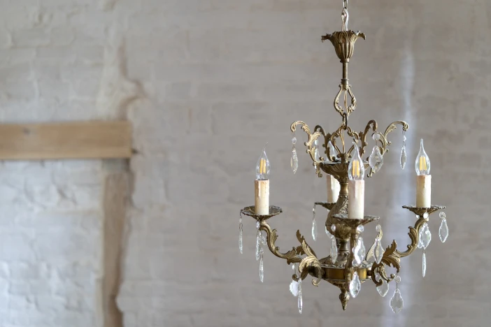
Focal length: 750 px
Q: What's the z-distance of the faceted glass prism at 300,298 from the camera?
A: 1.817 m.
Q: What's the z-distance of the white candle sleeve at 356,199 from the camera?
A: 1.588 m.
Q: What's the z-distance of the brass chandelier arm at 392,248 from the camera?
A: 1.717 m.
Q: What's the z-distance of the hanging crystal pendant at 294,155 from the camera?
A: 1.834 m.
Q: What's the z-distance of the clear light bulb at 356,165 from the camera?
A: 1.594 m.
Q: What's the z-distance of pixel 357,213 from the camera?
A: 1.591 m.
